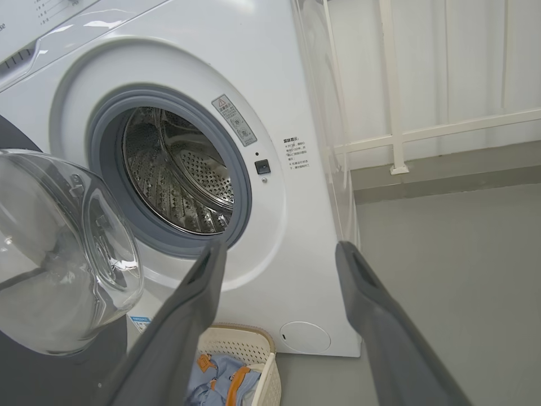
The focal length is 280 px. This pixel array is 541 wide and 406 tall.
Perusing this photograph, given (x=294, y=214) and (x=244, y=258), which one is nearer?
(x=294, y=214)

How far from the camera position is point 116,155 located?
532 mm

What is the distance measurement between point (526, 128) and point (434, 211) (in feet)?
1.62

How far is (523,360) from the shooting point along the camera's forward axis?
46.6 cm

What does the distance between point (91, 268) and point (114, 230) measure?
68 millimetres

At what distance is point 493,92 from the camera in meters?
0.93

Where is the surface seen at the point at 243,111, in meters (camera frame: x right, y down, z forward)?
(-0.038, -0.127, 0.383)

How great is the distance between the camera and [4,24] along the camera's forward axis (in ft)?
1.38

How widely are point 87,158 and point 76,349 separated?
34.0 cm

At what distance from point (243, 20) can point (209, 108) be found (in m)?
0.12

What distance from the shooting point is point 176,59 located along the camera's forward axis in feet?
1.22

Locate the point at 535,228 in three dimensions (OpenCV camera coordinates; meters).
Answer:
(0.756, 0.072, 0.756)

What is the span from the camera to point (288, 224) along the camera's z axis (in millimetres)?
433

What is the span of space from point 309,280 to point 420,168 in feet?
2.93

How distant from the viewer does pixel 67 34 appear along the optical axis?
1.299 ft

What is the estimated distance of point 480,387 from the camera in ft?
1.48

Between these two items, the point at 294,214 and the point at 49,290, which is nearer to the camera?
the point at 49,290

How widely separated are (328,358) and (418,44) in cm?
101.7

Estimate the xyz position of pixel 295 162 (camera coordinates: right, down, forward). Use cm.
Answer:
(3.4, -5.5, 38.1)

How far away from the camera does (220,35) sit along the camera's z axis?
1.095 feet

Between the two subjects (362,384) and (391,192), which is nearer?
(362,384)

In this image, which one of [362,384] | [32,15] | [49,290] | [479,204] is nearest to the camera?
[49,290]

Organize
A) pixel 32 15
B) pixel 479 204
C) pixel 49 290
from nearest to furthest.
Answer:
pixel 49 290 < pixel 32 15 < pixel 479 204
